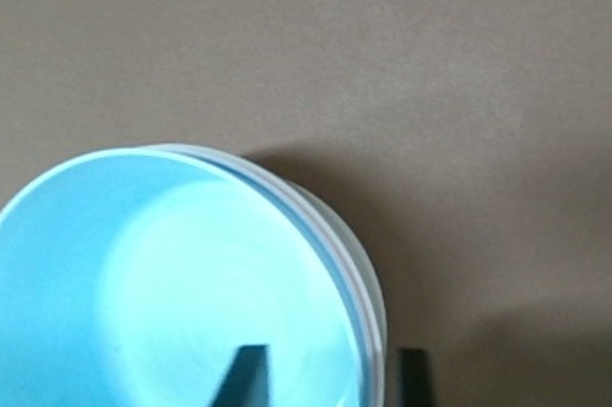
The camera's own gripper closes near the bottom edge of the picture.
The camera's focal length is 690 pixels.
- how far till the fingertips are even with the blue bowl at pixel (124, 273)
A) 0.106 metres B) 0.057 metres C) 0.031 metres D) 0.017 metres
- B)
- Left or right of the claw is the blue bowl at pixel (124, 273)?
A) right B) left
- B)
